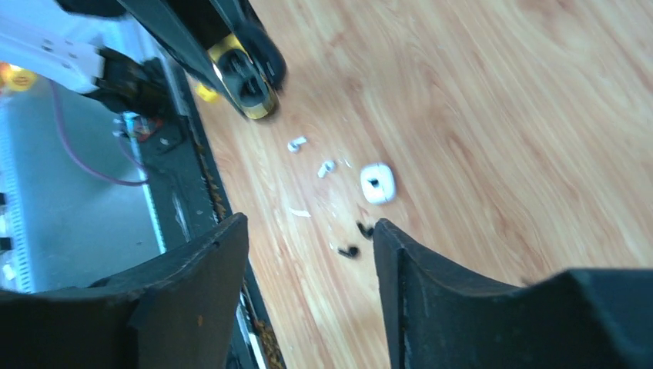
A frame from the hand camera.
Give me the range from the camera to the point at [618, 181]. -> The depth is 393 mm.
Give me the range from the camera to the point at [426, 100]. -> The depth is 481 mm.
Give me the range from the camera to the point at [237, 149]. -> The depth is 574 mm.
Give me the range from the camera to the point at [355, 283]. -> The depth is 477 mm.
Give me the range from the camera to the point at [621, 165]. -> The depth is 394 mm.
